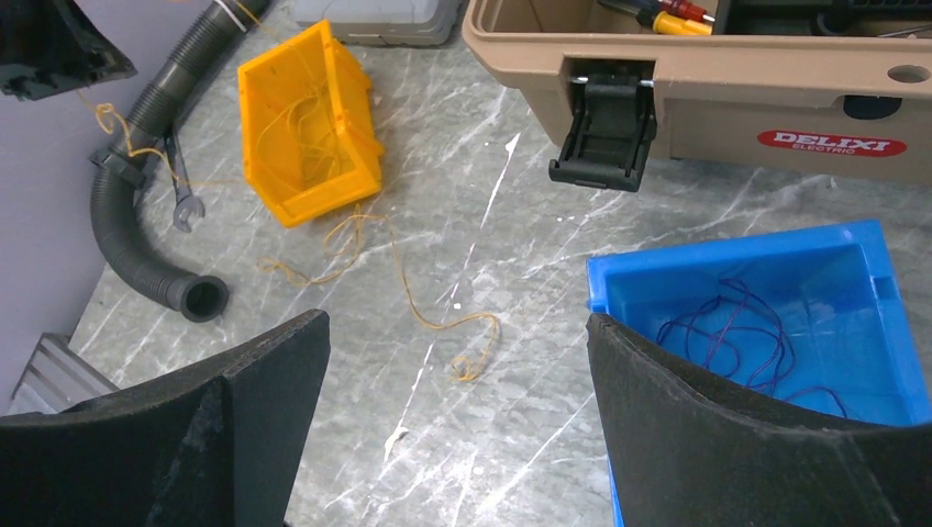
> Considering only width, is the yellow bin located at x=312, y=148 narrow enough to pass between fingers opened to 20 cm? (yes/no)
Yes.
> is the wrench located at x=189, y=205 left or right of the blue bin located at x=817, y=271 in this picture?
left
> As the image shows it, is the black corrugated hose located at x=189, y=293 left or right of the blue bin located at x=817, y=271?
left
> In the picture, is the yellow bin located at x=312, y=148 further left or further right than the blue bin located at x=817, y=271?
left
> Vertical direction only, in the image: which way is the wrench located at x=189, y=205 from the black corrugated hose located at x=189, y=293, up or down?
up
> Compared with the black corrugated hose located at x=189, y=293, is the blue bin located at x=817, y=271 closer to the camera or farther from it?
closer
> Which vertical direction in the frame gets the black corrugated hose located at x=189, y=293 over to the yellow bin located at x=312, y=148?
up
> As seen in the frame, should the yellow bin located at x=312, y=148 be carried up or down to reach the blue bin located at x=817, y=271?
down
